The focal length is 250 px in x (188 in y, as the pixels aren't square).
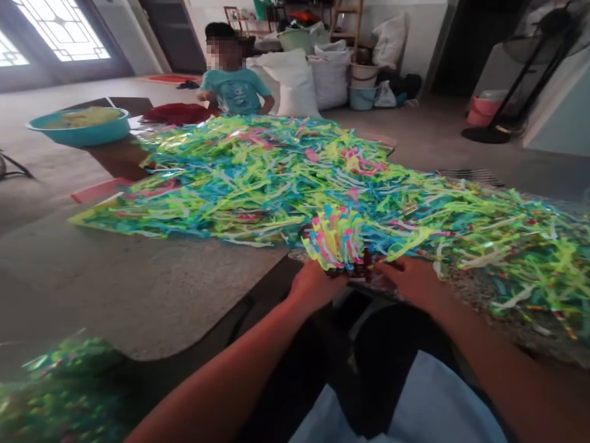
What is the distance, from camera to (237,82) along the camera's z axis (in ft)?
4.92

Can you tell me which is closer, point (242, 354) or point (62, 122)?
point (242, 354)

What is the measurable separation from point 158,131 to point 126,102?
700 millimetres

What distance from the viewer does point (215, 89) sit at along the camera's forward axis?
4.877 ft

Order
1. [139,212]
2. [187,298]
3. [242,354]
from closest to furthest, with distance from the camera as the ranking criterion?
[242,354]
[187,298]
[139,212]

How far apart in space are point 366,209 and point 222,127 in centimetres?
67.5

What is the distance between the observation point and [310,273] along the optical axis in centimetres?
47.1

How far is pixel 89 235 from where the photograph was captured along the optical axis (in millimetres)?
713

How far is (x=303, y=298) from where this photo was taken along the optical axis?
1.420 ft

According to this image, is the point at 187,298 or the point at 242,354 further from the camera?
the point at 187,298

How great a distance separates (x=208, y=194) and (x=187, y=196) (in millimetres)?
54

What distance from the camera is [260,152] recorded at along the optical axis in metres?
0.81

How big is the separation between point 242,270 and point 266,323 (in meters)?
0.19

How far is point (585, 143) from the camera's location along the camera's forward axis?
4.787 feet

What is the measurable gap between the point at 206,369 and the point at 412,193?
2.163 ft

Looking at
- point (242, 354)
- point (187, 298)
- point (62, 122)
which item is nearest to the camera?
point (242, 354)

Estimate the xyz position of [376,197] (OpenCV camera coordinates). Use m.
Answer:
(0.232, -0.092, 0.664)

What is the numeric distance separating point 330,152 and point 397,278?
572 millimetres

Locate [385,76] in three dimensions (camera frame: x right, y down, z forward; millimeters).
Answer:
(1077, -2331, 2633)

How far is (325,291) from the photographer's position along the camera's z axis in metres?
0.45

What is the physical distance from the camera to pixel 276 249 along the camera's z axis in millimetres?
604

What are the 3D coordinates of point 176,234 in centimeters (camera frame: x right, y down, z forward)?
(-28.6, 3.9, 67.8)
